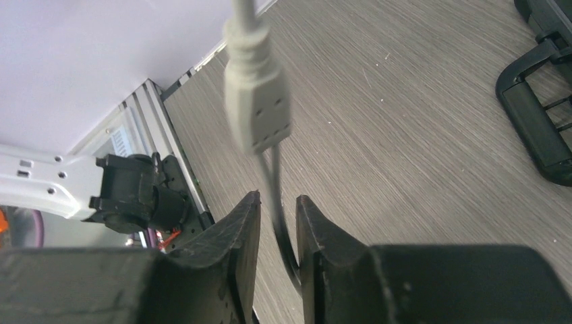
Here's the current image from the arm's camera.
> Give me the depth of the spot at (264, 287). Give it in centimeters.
36.3 cm
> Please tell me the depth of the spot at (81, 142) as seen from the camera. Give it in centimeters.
63.5 cm
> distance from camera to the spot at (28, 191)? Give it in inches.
10.5 in
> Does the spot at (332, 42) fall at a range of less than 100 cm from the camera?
Yes
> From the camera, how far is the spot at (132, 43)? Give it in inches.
21.4 in
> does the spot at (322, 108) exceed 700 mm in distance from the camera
No
